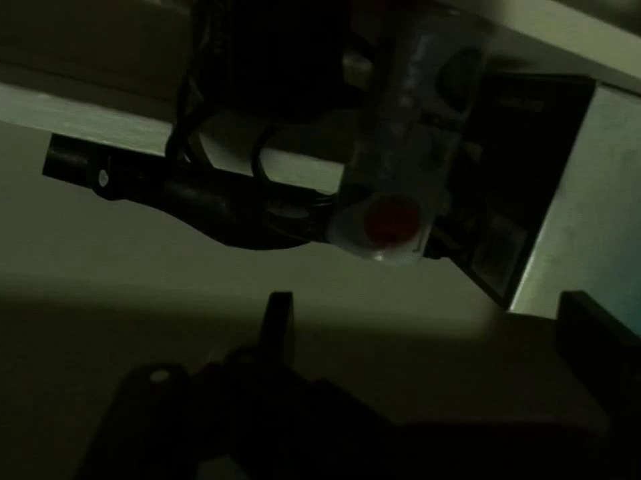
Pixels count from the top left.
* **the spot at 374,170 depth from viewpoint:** 0.175 m.
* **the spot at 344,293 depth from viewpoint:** 0.661 m.
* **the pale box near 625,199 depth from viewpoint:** 0.219 m.
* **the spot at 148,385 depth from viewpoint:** 0.105 m.
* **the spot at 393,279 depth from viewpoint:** 0.673 m.
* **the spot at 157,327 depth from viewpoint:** 0.610 m.
